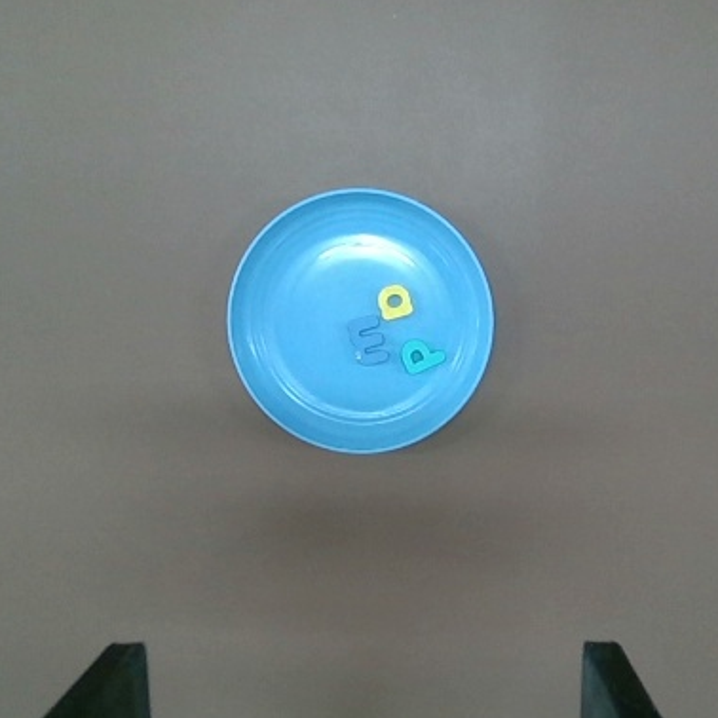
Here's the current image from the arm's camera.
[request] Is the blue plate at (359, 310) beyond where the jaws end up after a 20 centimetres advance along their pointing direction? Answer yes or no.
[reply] Yes
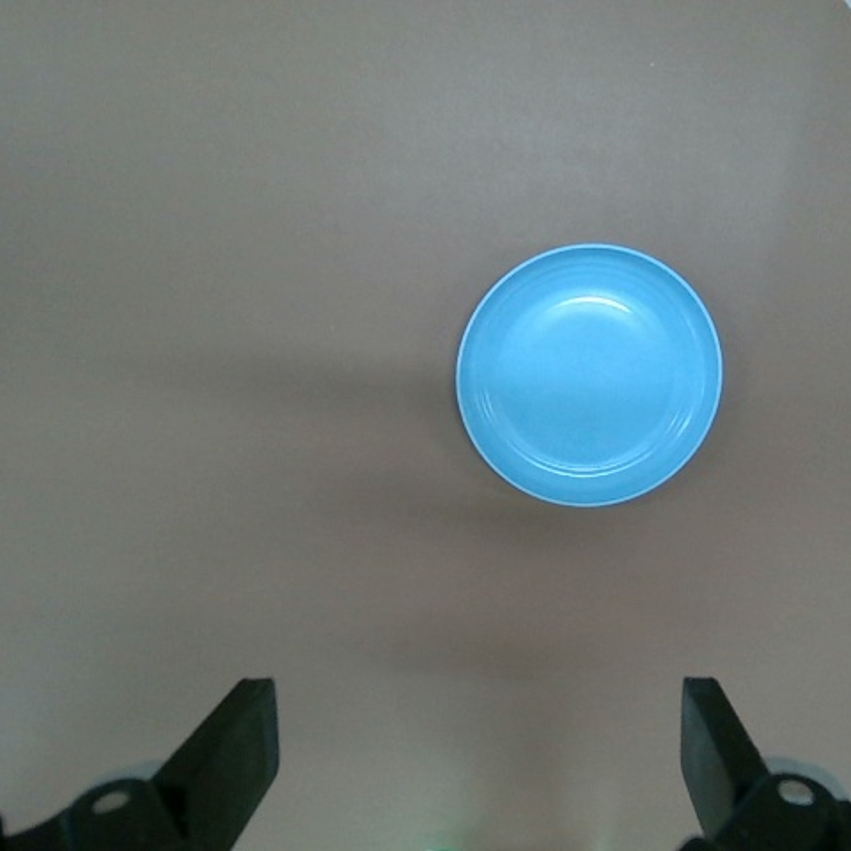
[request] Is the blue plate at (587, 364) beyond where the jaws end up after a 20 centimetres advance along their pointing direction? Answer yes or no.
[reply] Yes
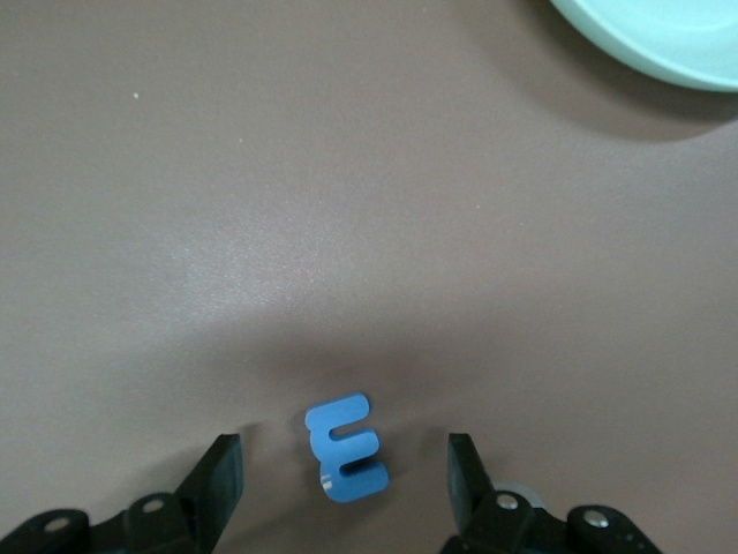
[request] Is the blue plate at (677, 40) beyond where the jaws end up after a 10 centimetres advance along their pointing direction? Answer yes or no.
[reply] No
